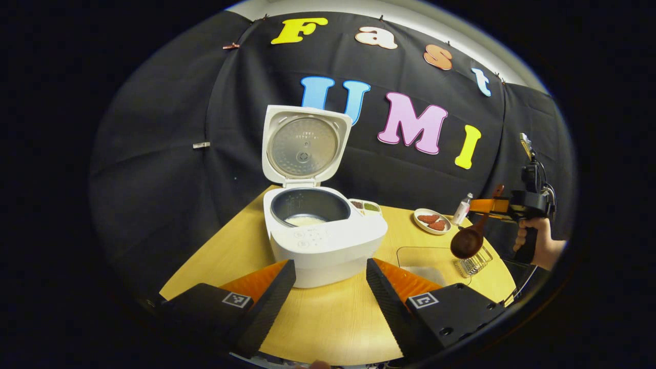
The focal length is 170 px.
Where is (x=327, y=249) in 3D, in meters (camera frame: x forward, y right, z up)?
(0.233, -0.002, -0.107)

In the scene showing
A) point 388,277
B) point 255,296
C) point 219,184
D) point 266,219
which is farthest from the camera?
point 219,184

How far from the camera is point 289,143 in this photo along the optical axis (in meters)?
0.412

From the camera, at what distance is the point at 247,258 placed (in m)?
0.364

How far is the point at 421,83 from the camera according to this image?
0.564m

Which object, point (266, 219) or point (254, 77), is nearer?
point (266, 219)

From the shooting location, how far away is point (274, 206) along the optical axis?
1.256 feet

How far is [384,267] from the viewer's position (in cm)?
12.0

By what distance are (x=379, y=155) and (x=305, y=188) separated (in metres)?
0.457

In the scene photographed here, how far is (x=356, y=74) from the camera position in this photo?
594 millimetres

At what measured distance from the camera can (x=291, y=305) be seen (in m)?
0.256

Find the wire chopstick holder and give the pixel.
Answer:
[473,264]

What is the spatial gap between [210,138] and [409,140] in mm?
1043

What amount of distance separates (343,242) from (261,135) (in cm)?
73.5

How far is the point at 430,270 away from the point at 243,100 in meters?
1.136

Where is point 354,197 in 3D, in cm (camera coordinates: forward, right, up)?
(85.8, 13.9, -5.8)

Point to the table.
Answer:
[328,323]

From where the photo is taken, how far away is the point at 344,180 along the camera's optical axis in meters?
0.825

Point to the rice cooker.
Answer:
(323,240)

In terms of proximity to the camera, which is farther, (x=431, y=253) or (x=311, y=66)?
(x=311, y=66)
